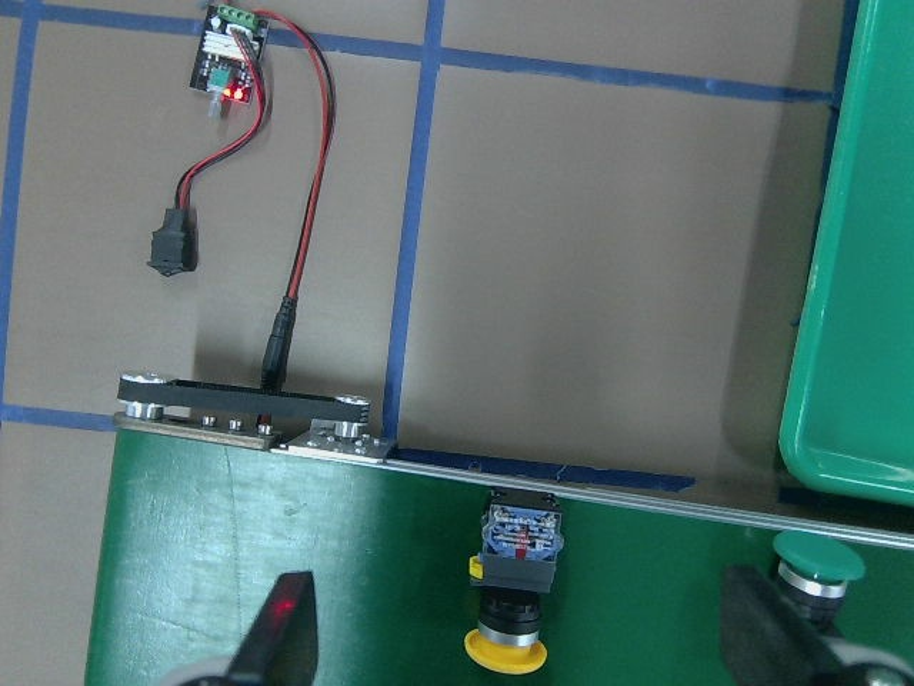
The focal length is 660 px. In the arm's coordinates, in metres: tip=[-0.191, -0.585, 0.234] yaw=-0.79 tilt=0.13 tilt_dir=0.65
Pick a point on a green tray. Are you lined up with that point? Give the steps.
Green tray: at (849, 410)
Spot straight below the gripper: (479, 447)
Offset right in the image ≈ 0.221 m
Offset up in the image ≈ 0.018 m
Image right, in the arm's axes = (cos(yaw), sin(yaw)) = (cos(-0.79), sin(-0.79)) = (0.704, -0.710)
Image up, in the arm's axes = (-sin(yaw), cos(yaw)) = (0.710, 0.704)
Move = offset right × image right + offset up × image up = 0.221 × (0.704, -0.710) + 0.018 × (0.710, 0.704) = (0.168, -0.144) m
New position = tip + move = (-0.191, -0.585) + (0.168, -0.144) = (-0.023, -0.729) m
Length of the move = √(0.168² + (-0.144)²) = 0.221 m
Lined up (within 0.02 m)? 0.221 ≥ 0.02, so no
